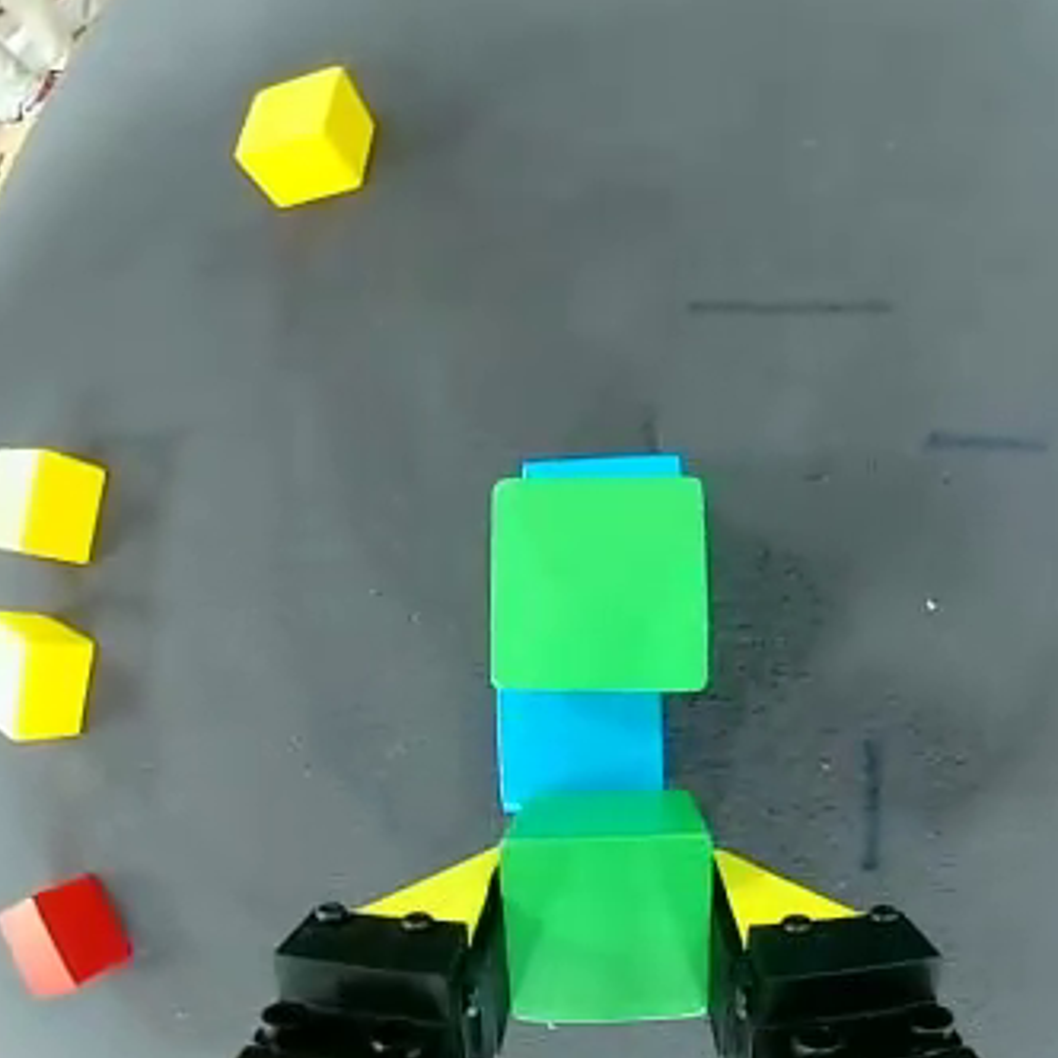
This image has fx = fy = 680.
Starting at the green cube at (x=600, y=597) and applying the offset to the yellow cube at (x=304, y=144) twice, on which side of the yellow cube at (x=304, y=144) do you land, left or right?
left
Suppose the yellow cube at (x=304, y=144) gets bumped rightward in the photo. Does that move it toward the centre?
yes
